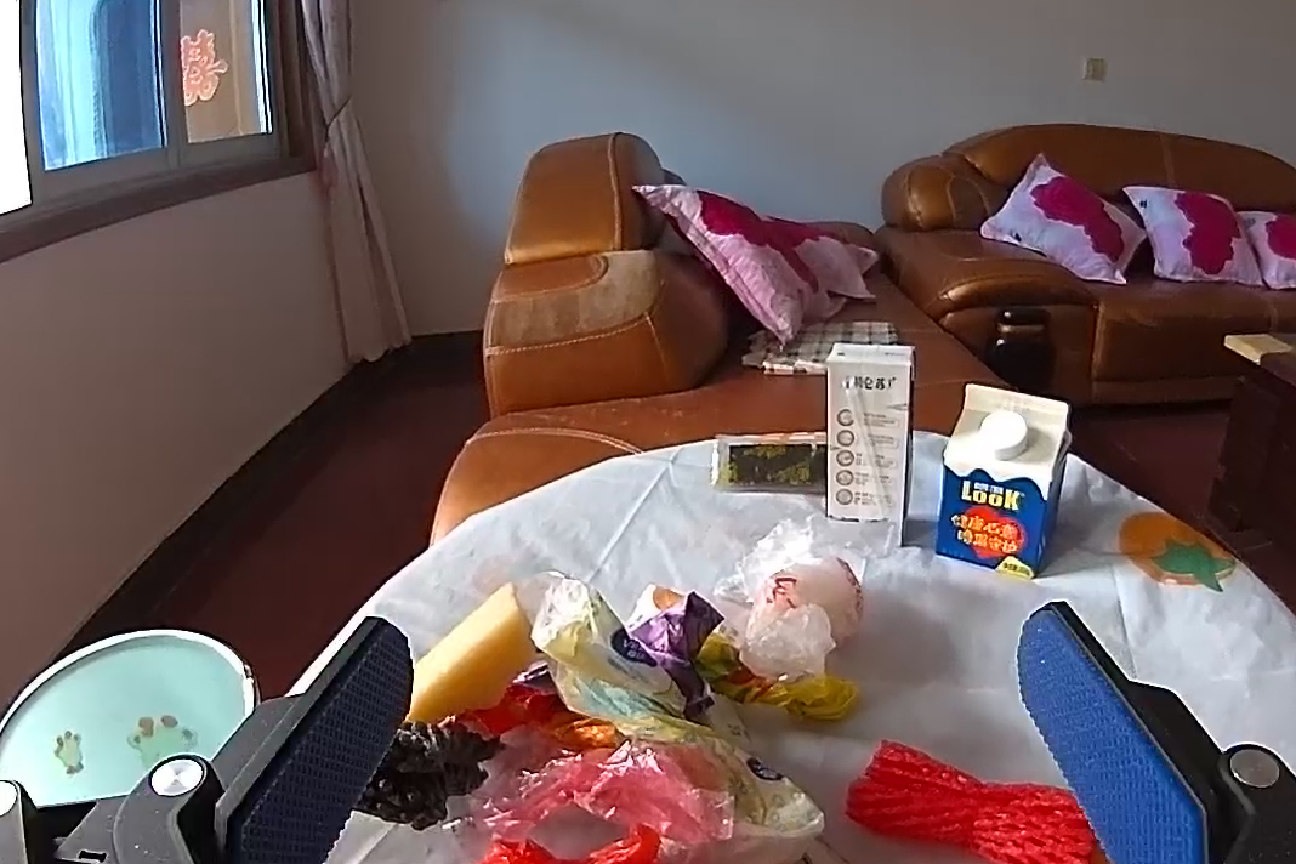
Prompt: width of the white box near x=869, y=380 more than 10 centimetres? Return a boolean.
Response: false

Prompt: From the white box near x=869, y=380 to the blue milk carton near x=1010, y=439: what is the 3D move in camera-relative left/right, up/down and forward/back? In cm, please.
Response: right by 8.3 centimetres, down by 3.7 centimetres, back by 3.3 centimetres

